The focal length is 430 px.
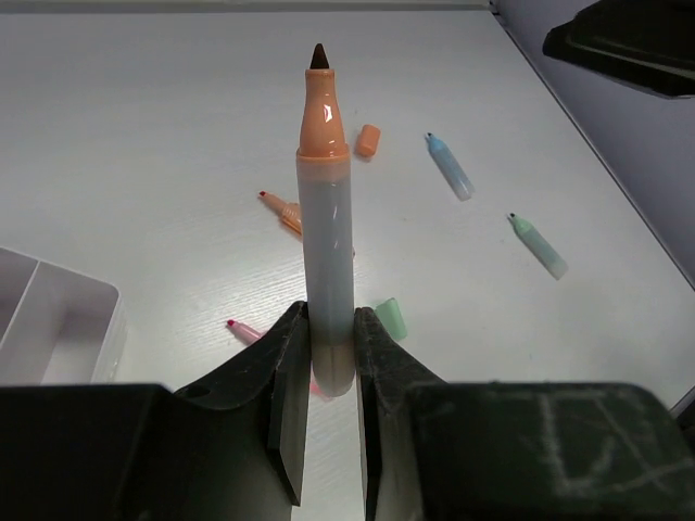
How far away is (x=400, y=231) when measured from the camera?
0.494 meters

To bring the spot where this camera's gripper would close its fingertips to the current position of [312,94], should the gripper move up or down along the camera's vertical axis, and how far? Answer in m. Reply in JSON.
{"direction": "up", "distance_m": 0.058}

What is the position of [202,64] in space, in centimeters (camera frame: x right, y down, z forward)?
(-17.4, -23.8, 49.5)

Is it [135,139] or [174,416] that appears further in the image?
[135,139]

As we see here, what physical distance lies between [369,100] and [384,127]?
0.153 ft

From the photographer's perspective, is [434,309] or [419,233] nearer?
[434,309]

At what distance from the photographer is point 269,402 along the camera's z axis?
2.60 inches

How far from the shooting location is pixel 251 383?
8.0 cm

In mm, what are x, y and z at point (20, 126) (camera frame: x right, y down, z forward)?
(-306, -130, 390)

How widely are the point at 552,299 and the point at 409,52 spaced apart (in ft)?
1.374

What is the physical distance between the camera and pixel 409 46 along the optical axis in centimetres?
65.4

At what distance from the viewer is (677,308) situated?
0.617 meters

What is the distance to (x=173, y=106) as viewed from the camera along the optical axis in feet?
1.498

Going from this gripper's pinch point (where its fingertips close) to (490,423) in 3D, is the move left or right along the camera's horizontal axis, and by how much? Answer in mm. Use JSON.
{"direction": "right", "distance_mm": 17}

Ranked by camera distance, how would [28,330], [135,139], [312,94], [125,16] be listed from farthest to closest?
[125,16] > [135,139] > [28,330] > [312,94]

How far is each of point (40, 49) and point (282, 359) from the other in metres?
0.514

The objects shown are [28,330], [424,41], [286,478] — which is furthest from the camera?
[424,41]

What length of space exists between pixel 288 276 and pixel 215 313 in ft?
0.258

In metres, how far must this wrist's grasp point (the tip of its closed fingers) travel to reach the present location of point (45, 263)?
0.221

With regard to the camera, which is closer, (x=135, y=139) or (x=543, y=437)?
(x=543, y=437)

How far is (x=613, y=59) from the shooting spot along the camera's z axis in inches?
9.30

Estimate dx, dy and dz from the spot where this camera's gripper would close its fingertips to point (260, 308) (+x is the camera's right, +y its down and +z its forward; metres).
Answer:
(-0.079, 0.023, 0.248)

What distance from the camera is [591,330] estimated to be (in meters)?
0.536

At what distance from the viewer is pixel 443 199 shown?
21.29 inches

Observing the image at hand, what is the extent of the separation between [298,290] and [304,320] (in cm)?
29.5

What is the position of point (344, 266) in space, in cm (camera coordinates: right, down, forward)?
(-0.2, 0.0, 12.2)

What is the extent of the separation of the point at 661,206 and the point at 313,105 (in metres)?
0.807
